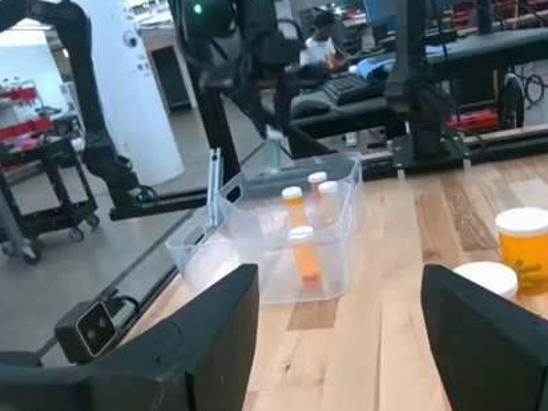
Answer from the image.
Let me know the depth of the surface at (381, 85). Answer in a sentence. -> From the viewpoint of this photo, the surface at (381, 85) is 125.3 centimeters away.
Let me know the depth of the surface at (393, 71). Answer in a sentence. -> From the viewpoint of this photo, the surface at (393, 71) is 69.7 centimeters away.
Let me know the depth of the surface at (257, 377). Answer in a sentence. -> From the viewpoint of this photo, the surface at (257, 377) is 37.4 centimeters away.
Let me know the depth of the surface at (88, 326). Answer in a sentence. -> From the viewpoint of this photo, the surface at (88, 326) is 44.5 centimeters away.
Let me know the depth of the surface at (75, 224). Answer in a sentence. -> From the viewpoint of this photo, the surface at (75, 224) is 358.0 centimeters away.
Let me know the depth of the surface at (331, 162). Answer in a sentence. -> From the viewpoint of this photo, the surface at (331, 162) is 67.9 centimeters away.
